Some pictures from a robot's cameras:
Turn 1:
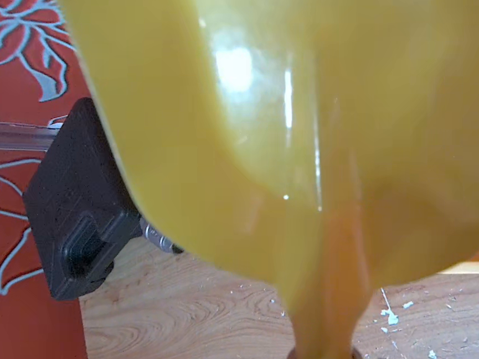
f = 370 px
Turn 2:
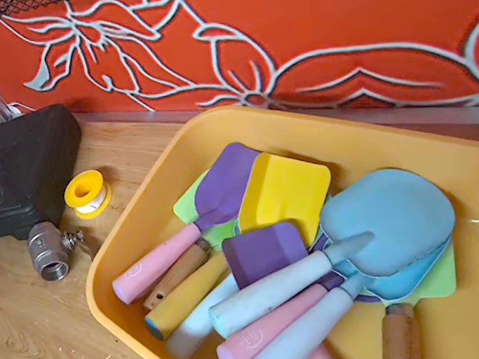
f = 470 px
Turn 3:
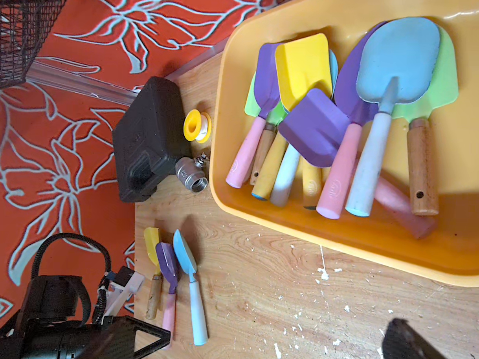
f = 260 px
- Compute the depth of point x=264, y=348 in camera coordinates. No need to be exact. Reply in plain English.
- It's about 0.40 m away.
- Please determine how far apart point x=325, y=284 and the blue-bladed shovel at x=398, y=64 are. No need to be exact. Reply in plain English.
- About 0.26 m apart.
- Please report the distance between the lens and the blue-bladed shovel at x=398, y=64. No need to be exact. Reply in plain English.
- I'd say 0.27 m.
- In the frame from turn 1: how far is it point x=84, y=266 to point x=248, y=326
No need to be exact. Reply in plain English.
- Straight line: 0.28 m.
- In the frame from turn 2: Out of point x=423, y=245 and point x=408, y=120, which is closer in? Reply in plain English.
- Closer: point x=423, y=245
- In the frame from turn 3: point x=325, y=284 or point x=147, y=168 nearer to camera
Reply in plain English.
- It's point x=325, y=284.
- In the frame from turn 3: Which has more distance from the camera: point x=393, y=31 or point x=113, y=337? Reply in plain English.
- My answer is point x=393, y=31.
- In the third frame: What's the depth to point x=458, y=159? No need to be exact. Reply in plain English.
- Close to 0.24 m.
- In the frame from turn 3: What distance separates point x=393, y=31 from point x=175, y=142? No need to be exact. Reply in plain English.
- Straight line: 0.40 m.
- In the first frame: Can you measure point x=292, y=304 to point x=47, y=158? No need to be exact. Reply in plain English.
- Roughly 0.64 m.
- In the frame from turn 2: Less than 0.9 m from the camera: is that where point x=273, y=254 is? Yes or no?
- yes
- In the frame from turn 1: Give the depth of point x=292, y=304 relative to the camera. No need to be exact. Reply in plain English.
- About 0.08 m.
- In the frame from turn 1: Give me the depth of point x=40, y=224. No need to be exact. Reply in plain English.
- Roughly 0.66 m.
